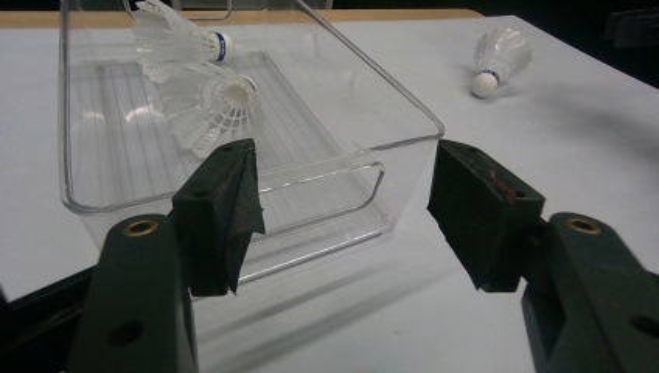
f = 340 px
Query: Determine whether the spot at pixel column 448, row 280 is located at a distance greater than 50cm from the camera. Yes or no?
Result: No
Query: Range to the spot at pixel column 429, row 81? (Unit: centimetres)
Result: Somewhere near 38.3cm.
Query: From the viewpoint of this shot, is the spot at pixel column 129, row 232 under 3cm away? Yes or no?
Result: No
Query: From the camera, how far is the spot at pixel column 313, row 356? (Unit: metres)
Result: It's roughly 0.153m from the lens.
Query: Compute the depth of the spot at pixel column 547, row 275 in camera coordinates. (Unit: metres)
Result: Roughly 0.072m.
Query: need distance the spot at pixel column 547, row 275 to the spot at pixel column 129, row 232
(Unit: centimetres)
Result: I get 9.0cm.
